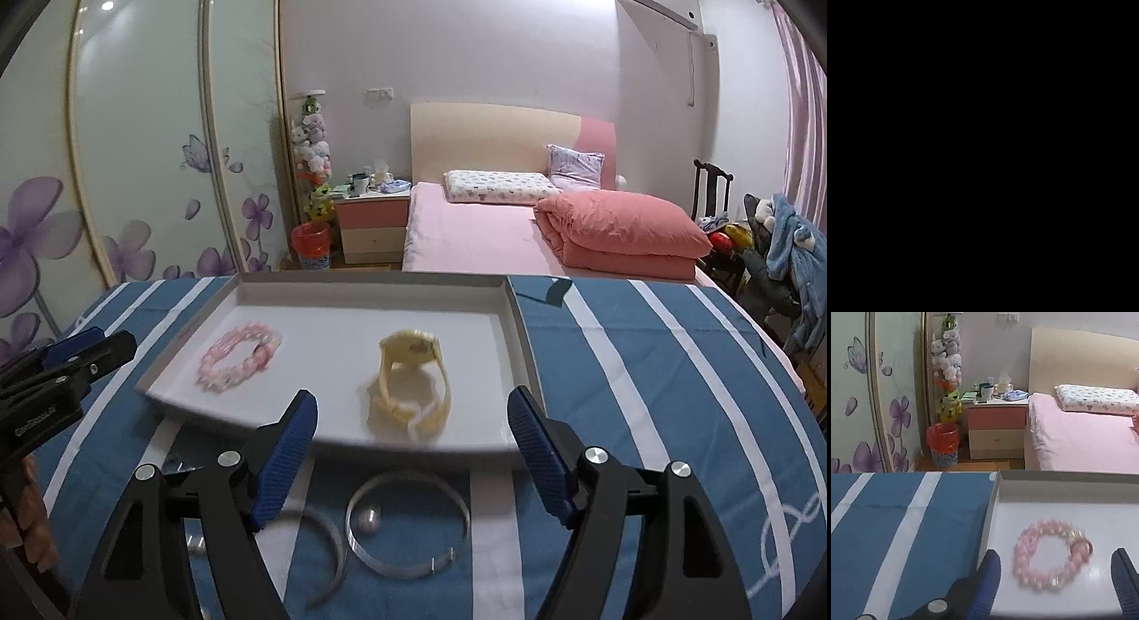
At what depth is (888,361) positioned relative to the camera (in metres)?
1.47

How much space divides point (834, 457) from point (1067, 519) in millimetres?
1115

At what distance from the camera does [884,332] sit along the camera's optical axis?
134.2 cm

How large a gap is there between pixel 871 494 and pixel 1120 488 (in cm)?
36.1

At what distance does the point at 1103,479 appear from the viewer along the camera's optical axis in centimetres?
32.0

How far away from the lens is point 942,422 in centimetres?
208.3

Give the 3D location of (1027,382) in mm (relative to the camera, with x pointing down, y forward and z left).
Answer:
(-695, 2089, -324)

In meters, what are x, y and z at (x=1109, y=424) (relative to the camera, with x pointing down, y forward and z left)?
(-0.269, 1.458, -0.749)

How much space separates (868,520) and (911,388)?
5.707 ft

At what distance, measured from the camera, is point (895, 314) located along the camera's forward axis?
142.0cm

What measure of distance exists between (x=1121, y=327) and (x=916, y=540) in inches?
89.06

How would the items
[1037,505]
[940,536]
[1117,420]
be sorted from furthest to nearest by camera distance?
[1117,420]
[1037,505]
[940,536]

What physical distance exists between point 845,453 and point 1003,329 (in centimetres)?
149.8

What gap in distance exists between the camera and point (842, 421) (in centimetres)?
110.9

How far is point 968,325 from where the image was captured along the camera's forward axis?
1.93 meters

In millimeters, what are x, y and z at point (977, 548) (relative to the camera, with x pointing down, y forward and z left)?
(85, 265, 11)

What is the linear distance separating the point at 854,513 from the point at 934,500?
0.402 feet

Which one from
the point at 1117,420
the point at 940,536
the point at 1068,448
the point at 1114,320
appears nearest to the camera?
the point at 940,536

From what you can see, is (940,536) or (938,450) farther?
(938,450)

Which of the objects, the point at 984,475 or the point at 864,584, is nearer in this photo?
the point at 864,584

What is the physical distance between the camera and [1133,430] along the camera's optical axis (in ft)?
4.59

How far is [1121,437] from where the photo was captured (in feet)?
4.23

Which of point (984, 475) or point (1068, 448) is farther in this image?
point (1068, 448)
